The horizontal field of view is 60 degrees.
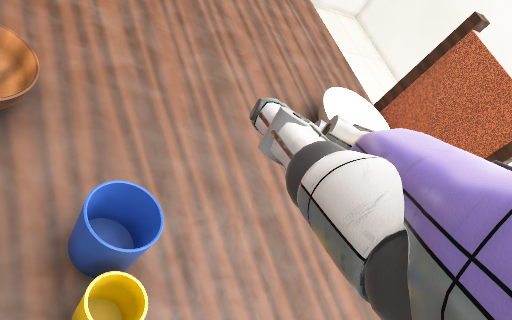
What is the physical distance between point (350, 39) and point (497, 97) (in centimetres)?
196.6

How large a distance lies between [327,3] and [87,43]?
288.3cm

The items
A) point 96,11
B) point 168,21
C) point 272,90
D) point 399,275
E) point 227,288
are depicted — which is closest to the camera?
point 399,275

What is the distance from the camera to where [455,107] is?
144.0 cm

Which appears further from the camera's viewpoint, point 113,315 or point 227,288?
point 227,288

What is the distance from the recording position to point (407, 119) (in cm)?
157.5

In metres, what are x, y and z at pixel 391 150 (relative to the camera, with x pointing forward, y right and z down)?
(0.112, 0.034, -0.002)

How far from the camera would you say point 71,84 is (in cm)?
59.7

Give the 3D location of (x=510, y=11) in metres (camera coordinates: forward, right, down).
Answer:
(2.609, 1.499, -0.875)

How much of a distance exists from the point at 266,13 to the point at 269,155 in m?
0.940

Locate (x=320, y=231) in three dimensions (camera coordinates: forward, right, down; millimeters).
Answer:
(107, 16, 17)

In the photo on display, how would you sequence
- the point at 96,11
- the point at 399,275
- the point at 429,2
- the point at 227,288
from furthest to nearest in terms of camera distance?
the point at 429,2, the point at 96,11, the point at 227,288, the point at 399,275

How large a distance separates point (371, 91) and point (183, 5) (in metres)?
2.204

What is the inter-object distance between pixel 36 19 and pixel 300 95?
1.609ft

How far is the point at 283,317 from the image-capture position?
0.565 meters

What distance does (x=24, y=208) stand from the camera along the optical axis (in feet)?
1.532

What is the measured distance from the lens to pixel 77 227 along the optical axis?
432 mm

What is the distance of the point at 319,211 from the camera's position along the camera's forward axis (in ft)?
0.353

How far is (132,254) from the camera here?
1.392ft

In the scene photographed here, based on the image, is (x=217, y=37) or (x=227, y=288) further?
(x=217, y=37)

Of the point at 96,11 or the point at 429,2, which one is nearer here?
the point at 96,11

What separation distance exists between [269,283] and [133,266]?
184 millimetres

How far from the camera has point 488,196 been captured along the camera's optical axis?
7.3 centimetres
